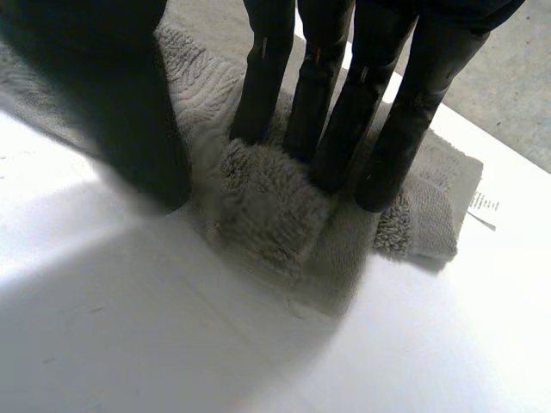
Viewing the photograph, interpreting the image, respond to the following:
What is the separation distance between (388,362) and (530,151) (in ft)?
1.701

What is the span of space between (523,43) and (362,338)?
0.524m

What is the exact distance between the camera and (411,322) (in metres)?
0.126

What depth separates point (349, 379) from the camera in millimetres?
102

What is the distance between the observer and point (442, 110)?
0.492 m

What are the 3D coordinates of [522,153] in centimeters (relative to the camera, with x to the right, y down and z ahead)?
(36.5, -7.3, 49.1)

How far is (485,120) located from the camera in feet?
1.646

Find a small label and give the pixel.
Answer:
(482, 203)

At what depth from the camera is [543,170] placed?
483 mm

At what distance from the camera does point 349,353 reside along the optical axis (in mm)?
108

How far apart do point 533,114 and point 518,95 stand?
0.113 feet

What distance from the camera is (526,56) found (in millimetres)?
453

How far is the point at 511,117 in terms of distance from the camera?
484 millimetres

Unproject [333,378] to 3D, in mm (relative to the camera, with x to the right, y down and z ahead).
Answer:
(18, 52, 100)
